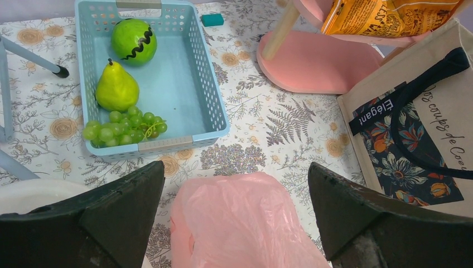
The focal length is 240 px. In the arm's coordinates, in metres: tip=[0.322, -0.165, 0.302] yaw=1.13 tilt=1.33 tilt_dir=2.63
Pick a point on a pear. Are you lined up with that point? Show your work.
Pear: at (117, 93)
Going straight down, the gripper lands at: (187, 219)
Gap right in the picture ≈ -0.136 m
Gap up in the picture ≈ 0.180 m
Picture right, in the arm's axes = (cos(yaw), sin(yaw)) = (cos(1.13), sin(1.13)) = (0.427, 0.904)
Picture up, in the arm's axes = (-sin(yaw), cos(yaw)) = (-0.904, 0.427)
Move = gap right * picture right + gap up * picture up = -0.136 * (0.427, 0.904) + 0.180 * (-0.904, 0.427) = (-0.221, -0.046) m
Goal = tip + move = (0.322, -0.165) + (-0.221, -0.046) = (0.101, -0.211) m
Length of the move = sqrt((-0.221)^2 + (-0.046)^2) = 0.226 m
Lined up (within 0.02 m)? 0.226 >= 0.02, so no
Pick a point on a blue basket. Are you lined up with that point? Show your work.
Blue basket: at (176, 79)
Going straight down, the gripper lands at: (187, 219)
Gap right in the picture ≈ -0.050 m
Gap up in the picture ≈ 0.272 m
Picture right, in the arm's axes = (cos(yaw), sin(yaw)) = (cos(1.13), sin(1.13)) = (0.427, 0.904)
Picture up, in the arm's axes = (-sin(yaw), cos(yaw)) = (-0.904, 0.427)
Move = gap right * picture right + gap up * picture up = -0.050 * (0.427, 0.904) + 0.272 * (-0.904, 0.427) = (-0.267, 0.071) m
Goal = tip + move = (0.322, -0.165) + (-0.267, 0.071) = (0.055, -0.094) m
Length of the move = sqrt((-0.267)^2 + 0.071^2) = 0.276 m
Lined up (within 0.02 m)? 0.276 >= 0.02, so no
